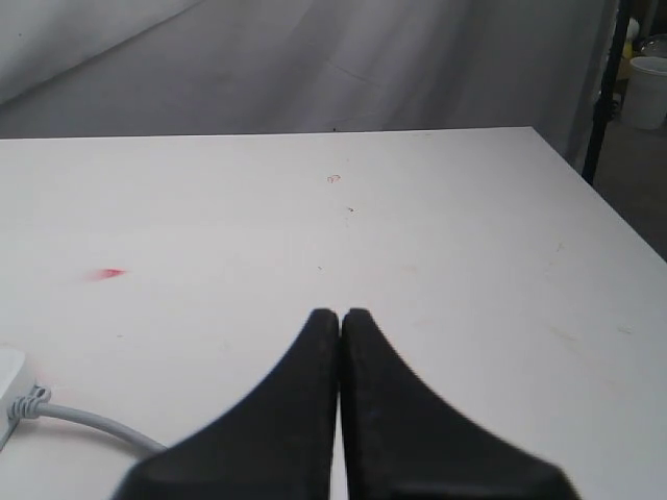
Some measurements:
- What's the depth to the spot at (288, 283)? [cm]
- 41.7 cm
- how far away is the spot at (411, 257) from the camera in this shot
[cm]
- 44.8 cm
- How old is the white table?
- I can't tell the table's age from this photo.
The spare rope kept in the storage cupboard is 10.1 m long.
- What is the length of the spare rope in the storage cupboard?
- 10.1 m
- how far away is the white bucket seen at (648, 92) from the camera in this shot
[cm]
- 249.6 cm
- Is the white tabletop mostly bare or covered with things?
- The tabletop is mostly bare.
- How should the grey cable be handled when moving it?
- Lift it gently and avoid pulling or bending it sharply where it joins the white object.
